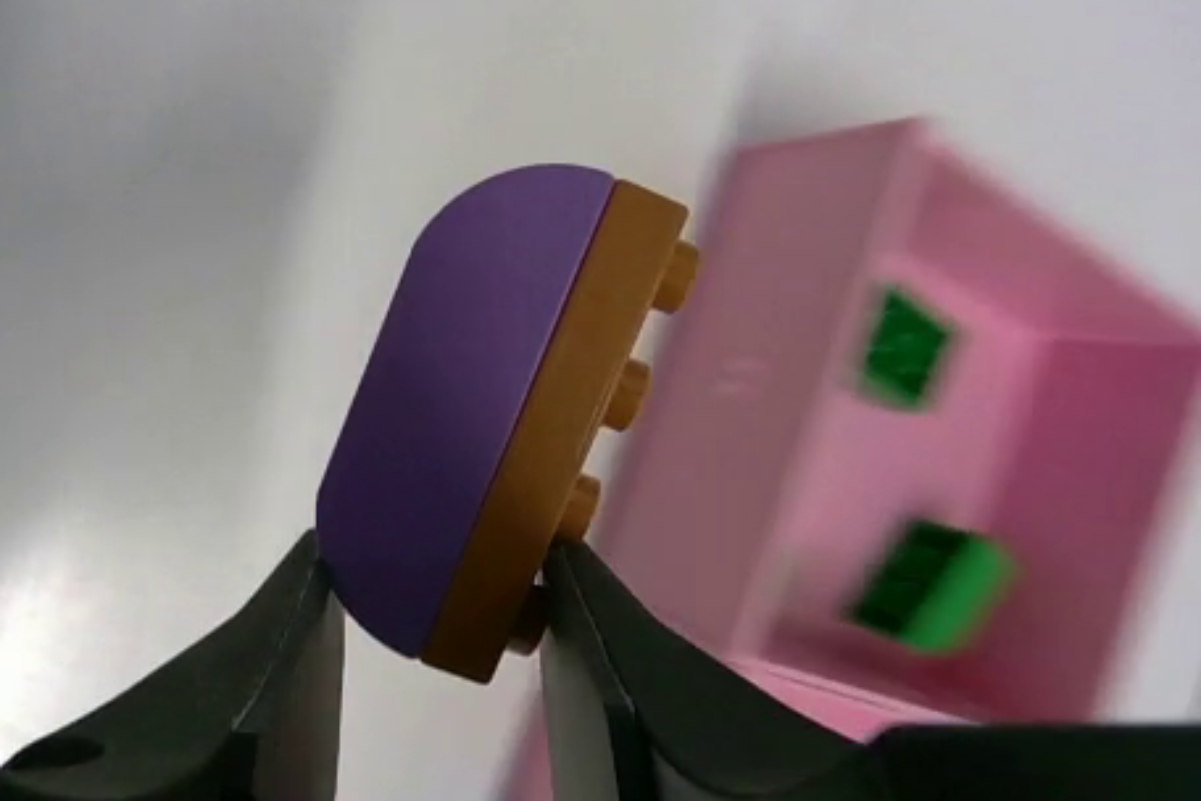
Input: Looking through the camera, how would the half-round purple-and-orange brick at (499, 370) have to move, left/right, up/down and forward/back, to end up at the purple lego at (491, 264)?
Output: left: 0.0 inches, then up: 0.5 inches, then back: 0.0 inches
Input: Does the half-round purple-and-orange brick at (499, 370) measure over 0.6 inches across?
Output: yes
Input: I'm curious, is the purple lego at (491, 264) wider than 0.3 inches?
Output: yes
